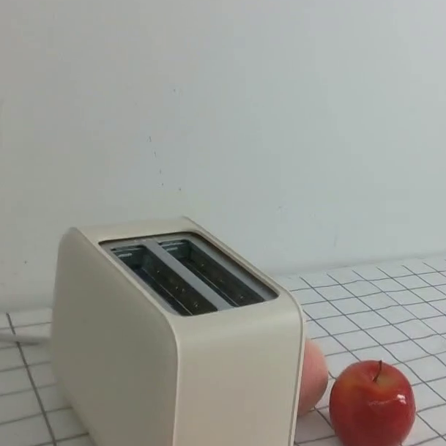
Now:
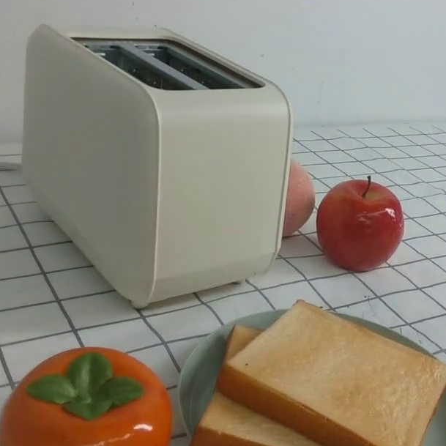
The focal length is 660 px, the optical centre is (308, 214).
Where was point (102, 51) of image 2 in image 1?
[128, 252]
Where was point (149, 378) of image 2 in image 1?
out of view
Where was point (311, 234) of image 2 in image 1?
[325, 410]
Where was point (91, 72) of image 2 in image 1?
[116, 289]
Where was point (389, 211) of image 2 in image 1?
[400, 397]
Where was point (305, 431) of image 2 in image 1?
out of view
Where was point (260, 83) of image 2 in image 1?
[273, 290]
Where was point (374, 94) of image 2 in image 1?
[388, 235]
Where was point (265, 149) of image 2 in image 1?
[278, 361]
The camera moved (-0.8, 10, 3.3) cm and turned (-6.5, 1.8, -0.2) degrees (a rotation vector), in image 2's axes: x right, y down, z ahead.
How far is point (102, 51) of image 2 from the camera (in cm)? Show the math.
Same point in image 1: (128, 252)
Lens distortion: small
With the camera's turn undone = (128, 252) rotated by (6.5, -1.8, 0.2) degrees = (106, 176)
Disparity in y = 176 - 51 = 125 px
Pixels from centre = 176 - 214 = -38 px
Depth = (focal length × move down - pixels from centre × move ahead) / disparity = (660 × 10 - (-38) × 3.3) / 125 = (6600 - (-125.4)) / 125 = 6725.4 / 125 = 53.8 cm
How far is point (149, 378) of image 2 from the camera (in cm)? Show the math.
Same point in image 1: out of view, so can't triangulate
Depth ≈ 34.8 cm
